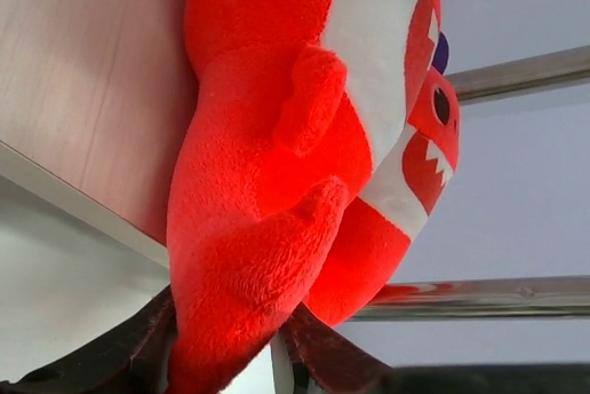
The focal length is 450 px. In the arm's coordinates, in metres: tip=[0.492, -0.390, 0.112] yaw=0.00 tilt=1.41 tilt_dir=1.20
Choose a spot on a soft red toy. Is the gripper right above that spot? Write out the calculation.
Soft red toy: at (266, 189)
Spot straight below the gripper: (31, 306)
Offset right in the image ≈ -0.028 m (measured in the arm's xy plane; from this camera angle, the point appears right of the landing spot)
Offset up in the image ≈ 0.021 m
Image right, in the arm's axes = (cos(yaw), sin(yaw)) = (cos(0.00), sin(0.00)) = (1.000, 0.000)
Image up, in the arm's axes = (-sin(yaw), cos(yaw)) = (0.000, 1.000)
Move = offset right × image right + offset up × image up = -0.028 × (1.000, 0.000) + 0.021 × (0.000, 1.000) = (-0.028, 0.021) m
Goal = tip + move = (0.492, -0.390) + (-0.028, 0.021) = (0.464, -0.369) m
Length of the move = √((-0.028)² + 0.021²) = 0.035 m
Lined up (within 0.02 m)? 0.035 ≥ 0.02, so no
